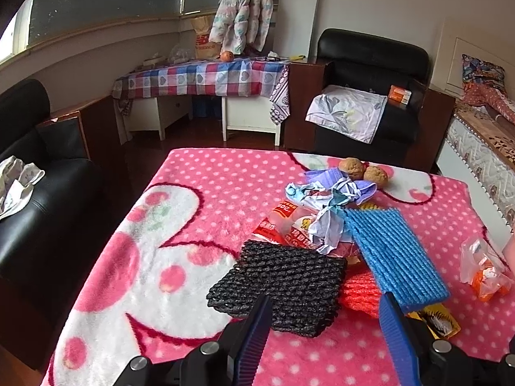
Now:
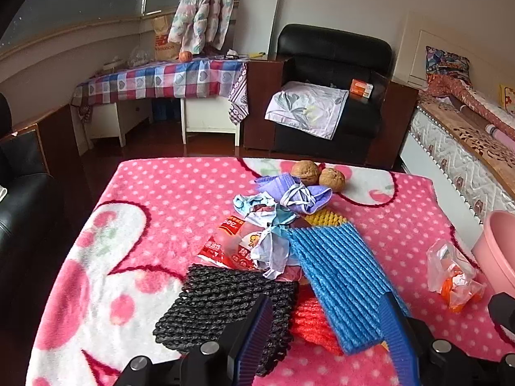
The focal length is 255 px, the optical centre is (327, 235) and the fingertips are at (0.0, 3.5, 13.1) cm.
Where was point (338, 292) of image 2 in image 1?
[387, 261]
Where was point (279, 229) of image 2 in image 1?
[335, 209]
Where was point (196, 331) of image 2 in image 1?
[251, 296]
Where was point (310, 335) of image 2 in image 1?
[357, 304]
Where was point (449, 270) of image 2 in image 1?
[481, 264]
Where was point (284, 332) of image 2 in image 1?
[334, 300]
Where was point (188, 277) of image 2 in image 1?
[244, 251]
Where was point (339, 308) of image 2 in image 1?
[387, 274]
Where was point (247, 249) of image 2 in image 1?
[299, 231]
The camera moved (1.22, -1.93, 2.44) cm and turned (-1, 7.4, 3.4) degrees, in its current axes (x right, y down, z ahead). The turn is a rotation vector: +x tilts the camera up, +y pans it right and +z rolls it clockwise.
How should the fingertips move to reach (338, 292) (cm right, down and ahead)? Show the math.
Match in image 1: (387, 261)
Lens distortion: small
With the camera's turn undone = (387, 261) rotated by (1, -7.4, -3.4) degrees = (354, 253)
Parallax in y = 253 - 292 = -39 px
Pixels from centre = 253 - 235 = 18 px
Depth = (focal length · move down - pixels from centre · move ahead) / parallax = (255 · (-1.93) - 18 · 2.44) / (-39) = (-492.15 - 43.92) / (-39) = -536.07 / (-39) = 13.7 cm
Right of the camera = (x - centre x) · depth / focal length = (338 - 327) · 13.7 / 255 = 0.6 cm
Down from the camera = (y - centre y) · depth / focal length = (292 - 235) · 13.7 / 255 = 3.1 cm
Offset = (right, down, depth) - fingertips = (0.6, 3.1, 13.7) - (0.0, 3.5, 13.1) = (0.6, -0.4, 0.6) cm
Would closing now pinch that exact spot? maybe
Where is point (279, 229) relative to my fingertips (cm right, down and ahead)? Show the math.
Match in image 1: (335, 209)
Lens distortion: small
With the camera's turn undone = (335, 209) rotated by (1, -7.4, -3.4) degrees = (300, 205)
Parallax in y = 205 - 229 = -24 px
Pixels from centre = 205 - 235 = -30 px
Depth = (focal length · move down - pixels from centre · move ahead) / parallax = (255 · (-1.93) - (-30) · 2.44) / (-24) = (-492.15 - (-73.2)) / (-24) = -418.95 / (-24) = 17.5 cm
Right of the camera = (x - centre x) · depth / focal length = (279 - 327) · 17.5 / 255 = -3.3 cm
Down from the camera = (y - centre y) · depth / focal length = (229 - 235) · 17.5 / 255 = -0.4 cm
Offset = (right, down, depth) - fingertips = (-3.3, -0.4, 17.5) - (0.0, 3.5, 13.1) = (-3.3, -3.9, 4.4) cm
Would closing now pinch that exact spot? no
